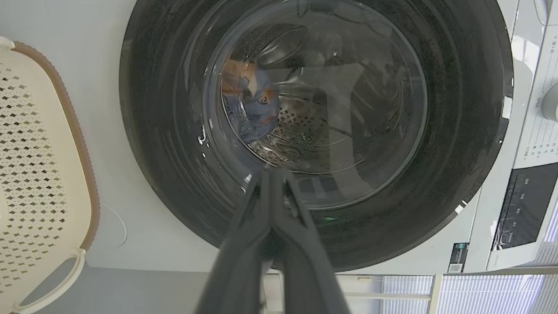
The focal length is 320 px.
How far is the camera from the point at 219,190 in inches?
17.50

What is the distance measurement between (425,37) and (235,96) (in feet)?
0.933

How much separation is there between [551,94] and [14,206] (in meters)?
0.715

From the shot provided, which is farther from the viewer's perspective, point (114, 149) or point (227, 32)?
point (114, 149)

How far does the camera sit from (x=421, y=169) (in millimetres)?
405

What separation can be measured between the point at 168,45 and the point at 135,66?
0.153 ft

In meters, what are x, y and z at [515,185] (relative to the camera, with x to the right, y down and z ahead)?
(0.310, 0.038, 0.418)

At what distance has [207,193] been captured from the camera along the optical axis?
0.437 meters

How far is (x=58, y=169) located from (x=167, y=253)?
0.217 meters

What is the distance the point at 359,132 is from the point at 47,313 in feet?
1.891

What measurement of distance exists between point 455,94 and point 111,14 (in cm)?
41.7

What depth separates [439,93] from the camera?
36.5cm

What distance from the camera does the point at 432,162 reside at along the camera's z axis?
15.57 inches

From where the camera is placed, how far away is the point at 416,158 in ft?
1.350

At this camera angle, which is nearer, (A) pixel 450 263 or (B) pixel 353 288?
(A) pixel 450 263

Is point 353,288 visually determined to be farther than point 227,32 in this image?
Yes

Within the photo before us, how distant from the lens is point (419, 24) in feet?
1.101

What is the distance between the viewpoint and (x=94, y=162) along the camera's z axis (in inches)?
18.94

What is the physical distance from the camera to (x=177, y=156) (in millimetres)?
411

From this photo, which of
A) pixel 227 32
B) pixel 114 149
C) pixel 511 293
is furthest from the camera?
pixel 511 293

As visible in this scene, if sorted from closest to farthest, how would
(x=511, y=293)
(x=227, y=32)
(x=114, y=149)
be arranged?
(x=227, y=32), (x=114, y=149), (x=511, y=293)

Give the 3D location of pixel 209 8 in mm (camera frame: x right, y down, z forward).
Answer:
(-77, -164, 337)

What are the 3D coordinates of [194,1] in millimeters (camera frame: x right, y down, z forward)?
(-92, -167, 328)
